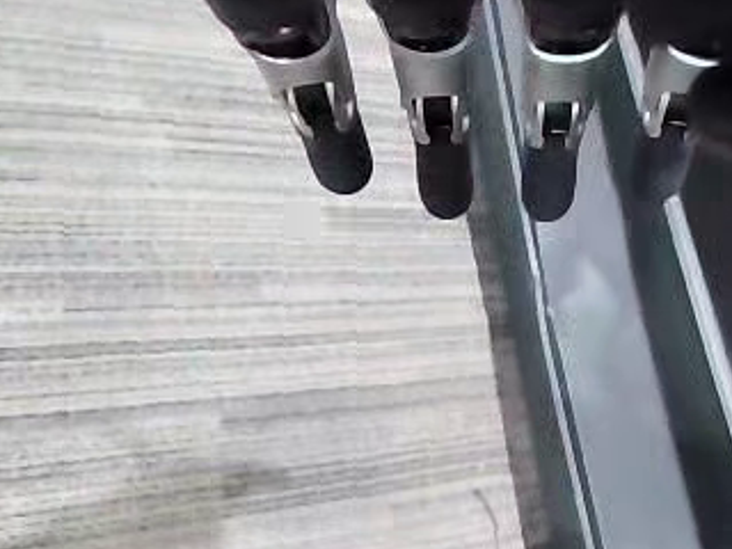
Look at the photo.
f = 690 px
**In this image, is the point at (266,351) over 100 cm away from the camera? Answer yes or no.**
no

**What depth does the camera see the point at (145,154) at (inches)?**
approx. 26.8 in

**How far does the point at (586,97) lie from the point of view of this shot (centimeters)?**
approx. 14.4 cm

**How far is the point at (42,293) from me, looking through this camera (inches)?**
approx. 24.3 in

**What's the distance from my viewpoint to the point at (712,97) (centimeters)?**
approx. 7.0 cm

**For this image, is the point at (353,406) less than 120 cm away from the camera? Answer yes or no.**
yes

